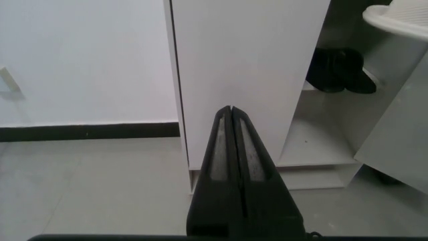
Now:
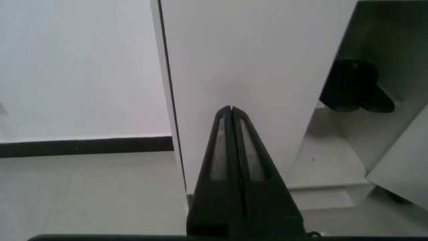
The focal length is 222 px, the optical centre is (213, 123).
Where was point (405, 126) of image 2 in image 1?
[385, 106]
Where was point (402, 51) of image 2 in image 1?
[383, 39]
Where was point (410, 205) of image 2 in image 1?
[399, 185]
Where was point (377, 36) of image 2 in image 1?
[363, 27]
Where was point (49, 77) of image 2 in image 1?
[65, 64]
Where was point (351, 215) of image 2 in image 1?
[341, 193]
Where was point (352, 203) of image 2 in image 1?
[342, 183]
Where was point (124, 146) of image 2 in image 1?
[131, 131]
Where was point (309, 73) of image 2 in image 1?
[297, 53]
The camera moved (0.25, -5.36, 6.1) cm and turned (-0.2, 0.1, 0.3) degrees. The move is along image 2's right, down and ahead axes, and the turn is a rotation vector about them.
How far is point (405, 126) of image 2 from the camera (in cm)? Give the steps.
In image 1: (385, 106)
Lens distortion: small
Without the rotation = (385, 106) rotated by (0.2, -0.1, -0.3) degrees = (384, 104)
Shift in y = 104 - 126 = -22 px
Pixels from centre = 104 - 123 = -19 px
Depth = (focal length * move down - pixels from centre * move ahead) / shift = (222 * (-5.36) - (-19) * 6.1) / (-22) = (-1189.92 - (-115.9)) / (-22) = -1074.02 / (-22) = 48.8 cm
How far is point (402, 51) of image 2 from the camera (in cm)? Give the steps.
In image 1: (383, 39)
Lens distortion: small
Without the rotation = (383, 39) rotated by (0.2, -0.1, -0.3) degrees = (382, 37)
Shift in x = 382 - 402 = -20 px
Pixels from centre = 382 - 213 = 169 px
Depth = (focal length * move right - pixels from centre * move ahead) / shift = (222 * 0.25 - 169 * 6.1) / (-20) = (55.5 - 1030.9) / (-20) = -975.4 / (-20) = 48.8 cm
